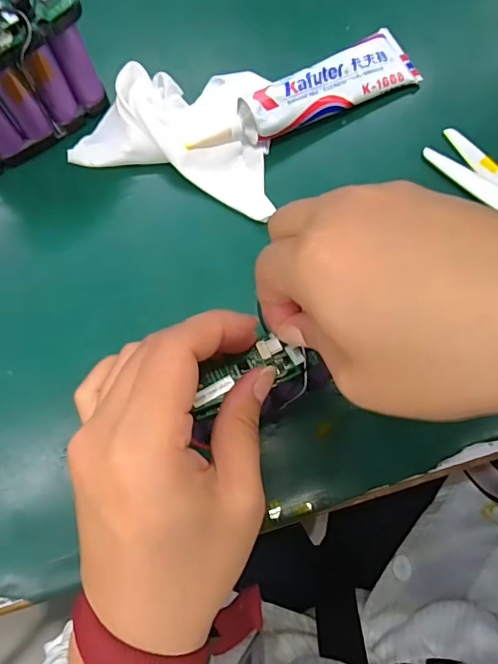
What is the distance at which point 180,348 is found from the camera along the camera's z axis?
0.163 m

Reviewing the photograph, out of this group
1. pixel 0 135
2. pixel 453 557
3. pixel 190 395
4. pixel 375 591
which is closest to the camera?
pixel 190 395

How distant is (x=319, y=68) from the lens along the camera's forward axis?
32.6 centimetres

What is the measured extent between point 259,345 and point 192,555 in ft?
0.289

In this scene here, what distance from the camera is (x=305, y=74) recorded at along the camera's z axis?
1.058ft

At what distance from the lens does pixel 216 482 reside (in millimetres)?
171

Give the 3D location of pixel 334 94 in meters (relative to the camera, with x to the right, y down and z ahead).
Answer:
(0.059, -0.162, 0.328)

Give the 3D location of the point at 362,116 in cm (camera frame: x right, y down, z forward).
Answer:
(8.2, -15.6, 34.7)

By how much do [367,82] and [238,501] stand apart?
0.297 meters

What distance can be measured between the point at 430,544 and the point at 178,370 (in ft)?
1.216

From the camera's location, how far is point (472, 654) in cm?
32.8

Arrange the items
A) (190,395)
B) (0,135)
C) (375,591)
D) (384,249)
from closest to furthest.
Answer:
(384,249), (190,395), (0,135), (375,591)

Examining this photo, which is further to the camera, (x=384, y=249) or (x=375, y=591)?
(x=375, y=591)

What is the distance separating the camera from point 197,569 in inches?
6.33

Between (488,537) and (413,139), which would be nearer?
(413,139)

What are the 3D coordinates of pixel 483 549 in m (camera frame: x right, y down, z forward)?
(0.222, 0.206, 0.455)

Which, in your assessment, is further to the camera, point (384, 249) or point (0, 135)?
point (0, 135)

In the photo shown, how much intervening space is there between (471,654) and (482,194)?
0.313 metres

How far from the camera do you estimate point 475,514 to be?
0.470 meters

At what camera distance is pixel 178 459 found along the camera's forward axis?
15.4cm

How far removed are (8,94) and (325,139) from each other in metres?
0.210

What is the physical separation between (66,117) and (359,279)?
28.6 cm

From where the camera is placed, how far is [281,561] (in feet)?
1.768
